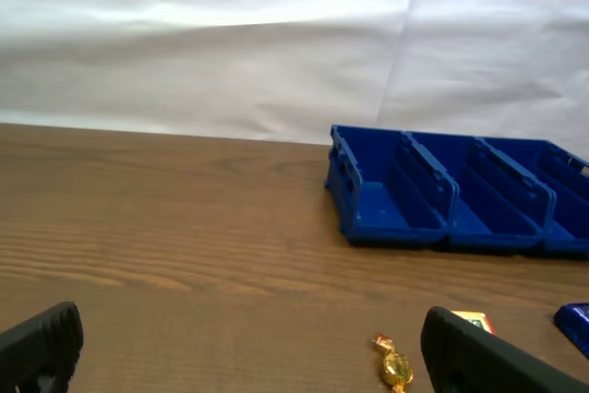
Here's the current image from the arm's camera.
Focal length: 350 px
Question: Can you see if the blue three-compartment tray seen at (456, 191) is left of the fingertips?
A: Yes B: No
Answer: B

Question: Determine whether the gold candy seen at (398, 374) is positioned to the right of the gripper in the frame.
A: No B: Yes
Answer: B

Question: Point the gripper at the gold candy seen at (398, 374): going by the camera picture, up or down?
A: down B: up
Answer: A

